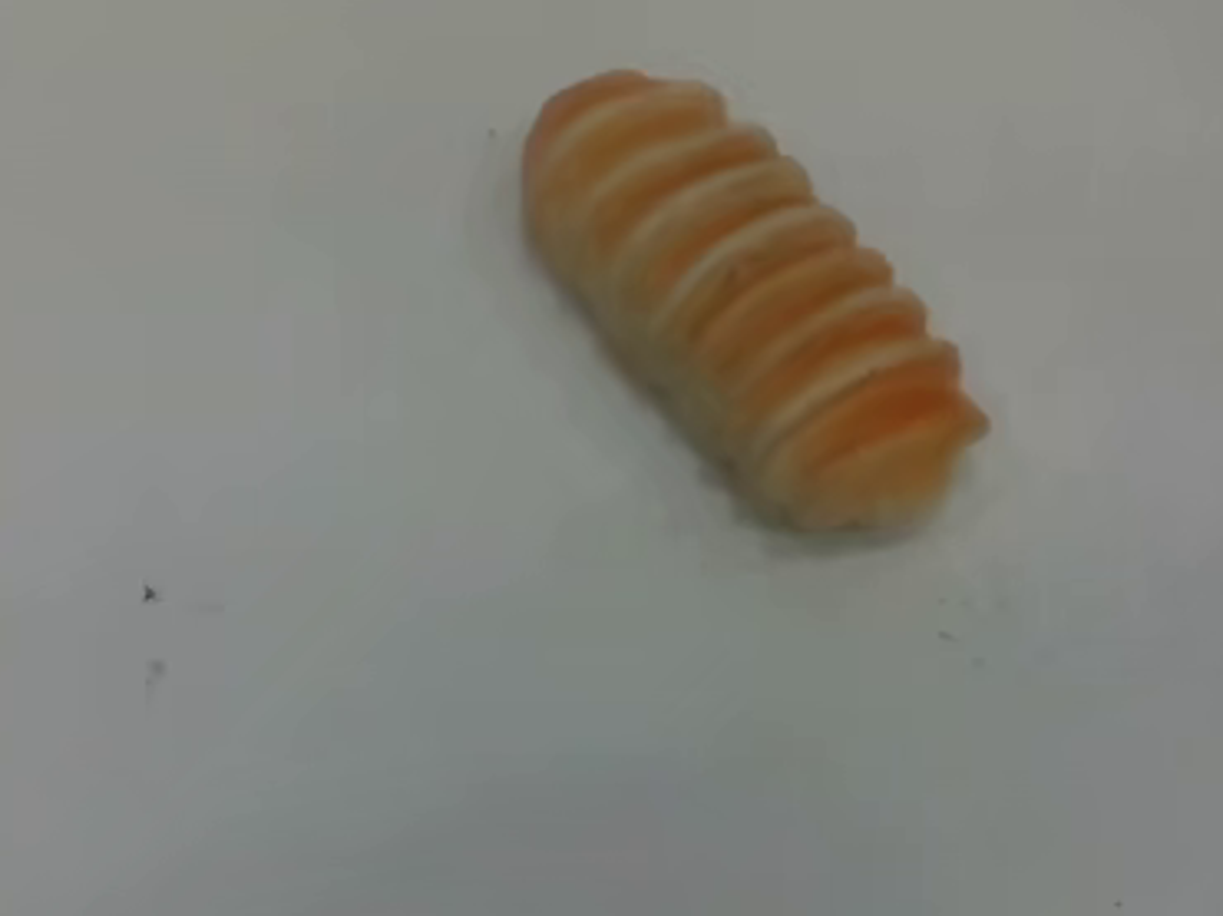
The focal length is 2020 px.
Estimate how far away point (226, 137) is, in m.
0.559
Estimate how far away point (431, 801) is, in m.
0.460
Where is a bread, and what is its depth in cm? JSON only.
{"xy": [748, 292], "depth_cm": 46.3}
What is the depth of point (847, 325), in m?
0.461
